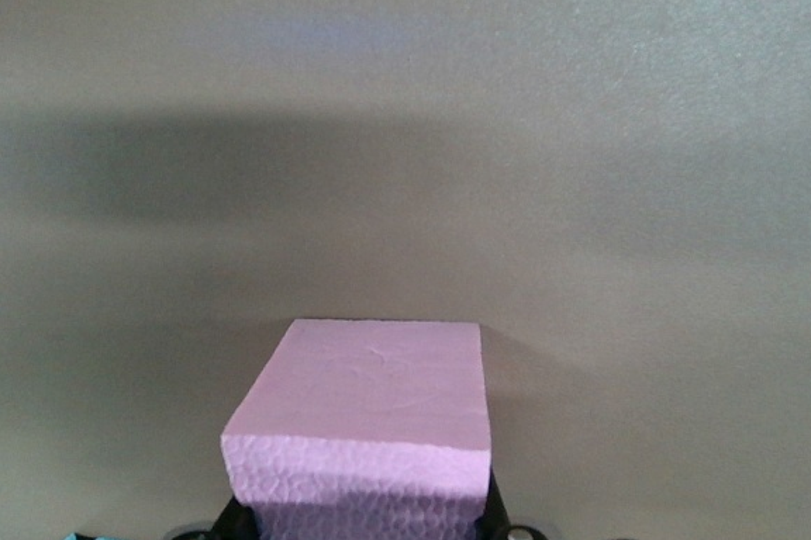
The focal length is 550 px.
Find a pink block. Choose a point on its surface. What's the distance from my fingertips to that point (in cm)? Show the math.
Where the fingertips would meet: pixel (371, 484), depth ≈ 16.4 cm
Pink block: pixel (358, 442), depth ≈ 11.4 cm
Forward = object depth − fingertip depth = 11.4 − 16.4 = -5.0 cm
Right of the fingertips ≈ 0.0 cm
Down from the fingertips ≈ -2.7 cm
Distance = √(forward² + right² + down²) = √((-5.0)² + 0.0² + (-2.7)²) = 5.7 cm
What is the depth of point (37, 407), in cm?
20.7
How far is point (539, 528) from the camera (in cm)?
19.6
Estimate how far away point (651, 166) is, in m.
0.15
